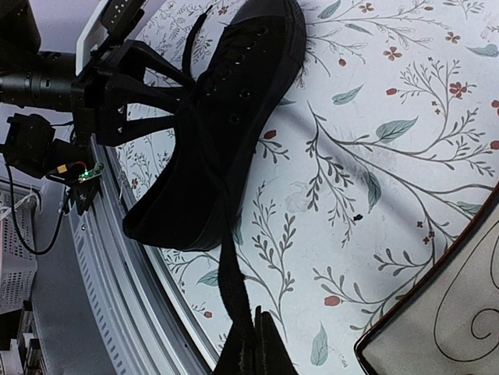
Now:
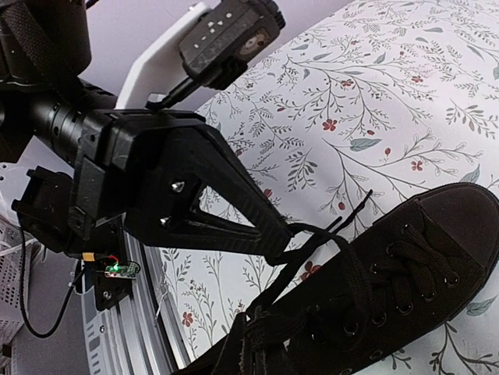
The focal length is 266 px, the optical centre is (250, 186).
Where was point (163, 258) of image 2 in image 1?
[117, 150]
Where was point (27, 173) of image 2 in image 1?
[7, 121]
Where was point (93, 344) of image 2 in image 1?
[80, 246]
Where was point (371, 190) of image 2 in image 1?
hidden
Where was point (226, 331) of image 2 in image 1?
[157, 176]
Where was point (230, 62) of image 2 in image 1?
moved
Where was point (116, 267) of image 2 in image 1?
[86, 173]
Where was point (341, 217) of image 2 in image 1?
hidden
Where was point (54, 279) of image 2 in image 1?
[50, 218]
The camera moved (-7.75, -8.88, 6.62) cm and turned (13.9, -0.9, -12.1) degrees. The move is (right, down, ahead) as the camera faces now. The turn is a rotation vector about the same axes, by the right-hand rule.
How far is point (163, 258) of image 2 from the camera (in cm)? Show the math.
Same point in image 1: (117, 150)
Lens distortion: too large to triangulate
Depth ≈ 29.2 cm
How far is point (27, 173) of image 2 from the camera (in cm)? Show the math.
Same point in image 1: (7, 121)
Lens distortion: too large to triangulate
Depth ≈ 25.4 cm
